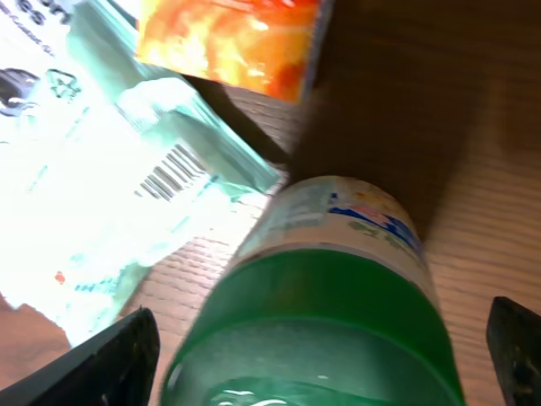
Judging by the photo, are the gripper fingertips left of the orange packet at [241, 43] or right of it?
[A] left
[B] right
[B] right
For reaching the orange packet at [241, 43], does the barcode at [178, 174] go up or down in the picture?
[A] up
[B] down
[A] up
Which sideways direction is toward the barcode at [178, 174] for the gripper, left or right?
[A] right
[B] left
[B] left
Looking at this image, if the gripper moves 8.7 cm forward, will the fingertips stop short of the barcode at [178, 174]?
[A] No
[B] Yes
[A] No
